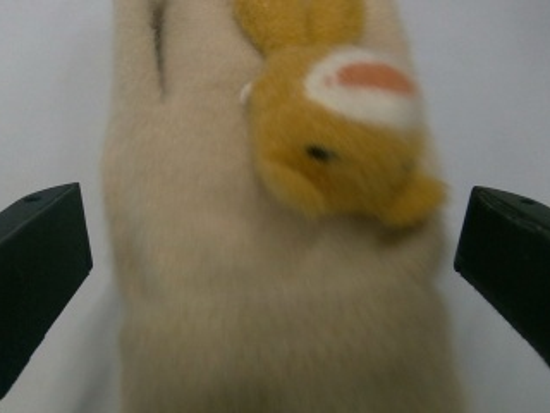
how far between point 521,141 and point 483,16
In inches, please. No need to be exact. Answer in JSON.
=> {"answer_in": 2}
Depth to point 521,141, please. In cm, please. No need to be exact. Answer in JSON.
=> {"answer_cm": 14}
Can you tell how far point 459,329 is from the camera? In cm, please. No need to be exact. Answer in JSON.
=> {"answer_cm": 12}
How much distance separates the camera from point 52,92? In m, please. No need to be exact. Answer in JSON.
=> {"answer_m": 0.14}
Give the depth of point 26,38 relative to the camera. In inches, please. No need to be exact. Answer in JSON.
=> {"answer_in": 6}
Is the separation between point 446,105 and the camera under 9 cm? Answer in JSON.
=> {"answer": false}
